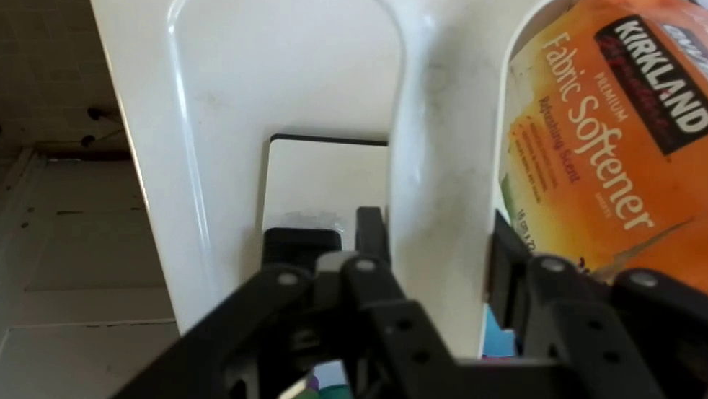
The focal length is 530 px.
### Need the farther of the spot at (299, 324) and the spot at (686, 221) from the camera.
spot at (686, 221)

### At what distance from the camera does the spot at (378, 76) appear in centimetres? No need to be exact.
32

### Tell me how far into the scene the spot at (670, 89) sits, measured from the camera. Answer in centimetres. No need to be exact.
22

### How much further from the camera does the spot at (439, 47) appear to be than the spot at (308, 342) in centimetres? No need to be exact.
3

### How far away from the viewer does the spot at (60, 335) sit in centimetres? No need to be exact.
112

